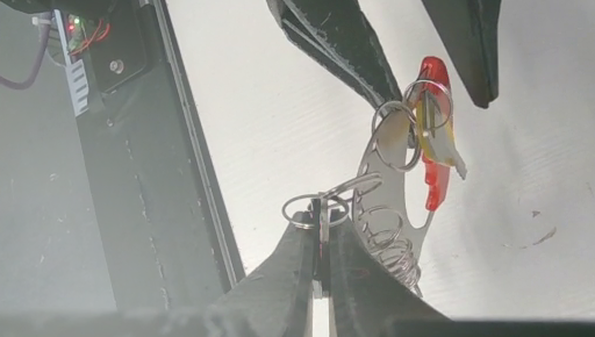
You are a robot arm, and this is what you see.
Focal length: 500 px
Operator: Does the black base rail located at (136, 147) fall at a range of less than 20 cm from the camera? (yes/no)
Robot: no
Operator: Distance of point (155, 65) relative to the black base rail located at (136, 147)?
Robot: 8.1 cm
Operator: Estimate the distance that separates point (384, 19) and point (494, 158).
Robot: 13.4 cm
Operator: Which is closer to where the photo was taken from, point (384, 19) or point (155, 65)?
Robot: point (384, 19)
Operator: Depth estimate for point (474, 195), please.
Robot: 34.0 cm
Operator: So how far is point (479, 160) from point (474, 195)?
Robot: 2.4 cm
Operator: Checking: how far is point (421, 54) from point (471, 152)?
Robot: 8.2 cm
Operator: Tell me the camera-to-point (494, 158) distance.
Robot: 33.4 cm
